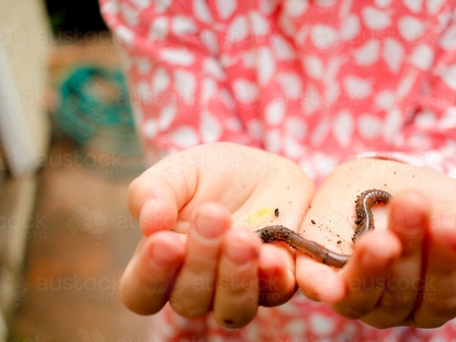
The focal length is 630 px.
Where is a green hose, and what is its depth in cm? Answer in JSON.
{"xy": [98, 111], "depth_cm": 204.2}
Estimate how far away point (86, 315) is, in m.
1.396
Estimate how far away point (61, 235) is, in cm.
159.6
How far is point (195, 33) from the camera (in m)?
0.827
